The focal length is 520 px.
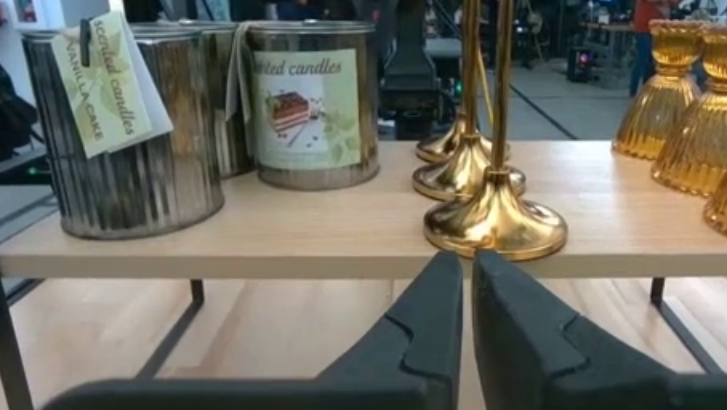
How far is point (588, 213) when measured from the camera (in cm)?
26.1

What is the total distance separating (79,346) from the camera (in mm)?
430

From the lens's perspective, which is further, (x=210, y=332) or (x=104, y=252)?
(x=210, y=332)

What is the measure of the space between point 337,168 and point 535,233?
12.5cm

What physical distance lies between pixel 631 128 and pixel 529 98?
5.14 m

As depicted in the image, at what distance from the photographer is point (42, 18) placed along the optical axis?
4709 millimetres

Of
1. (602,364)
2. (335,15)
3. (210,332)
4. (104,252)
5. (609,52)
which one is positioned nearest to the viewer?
(602,364)

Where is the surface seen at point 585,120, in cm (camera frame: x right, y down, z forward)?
(189.8, -71.7, 423.8)

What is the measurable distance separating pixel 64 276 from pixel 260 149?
0.12 m

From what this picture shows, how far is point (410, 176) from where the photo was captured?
1.071 ft

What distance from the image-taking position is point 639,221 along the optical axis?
247 millimetres

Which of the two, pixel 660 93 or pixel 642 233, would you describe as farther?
pixel 660 93

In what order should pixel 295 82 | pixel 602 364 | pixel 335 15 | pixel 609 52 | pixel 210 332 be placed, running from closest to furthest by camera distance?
pixel 602 364, pixel 295 82, pixel 335 15, pixel 210 332, pixel 609 52

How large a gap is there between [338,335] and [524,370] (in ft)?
1.19

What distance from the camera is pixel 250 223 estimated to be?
267 mm

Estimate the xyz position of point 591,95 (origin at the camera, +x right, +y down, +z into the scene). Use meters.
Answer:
(2.421, -1.160, 5.234)

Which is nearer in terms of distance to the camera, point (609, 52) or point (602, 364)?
point (602, 364)

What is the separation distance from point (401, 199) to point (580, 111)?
4.81 m

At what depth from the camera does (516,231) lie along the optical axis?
0.727 ft

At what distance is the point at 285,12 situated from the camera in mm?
405

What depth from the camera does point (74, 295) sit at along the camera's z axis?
0.51 metres

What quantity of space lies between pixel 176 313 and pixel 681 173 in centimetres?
40.4

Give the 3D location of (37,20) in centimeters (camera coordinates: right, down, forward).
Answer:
(-279.5, -160.7, 472.1)
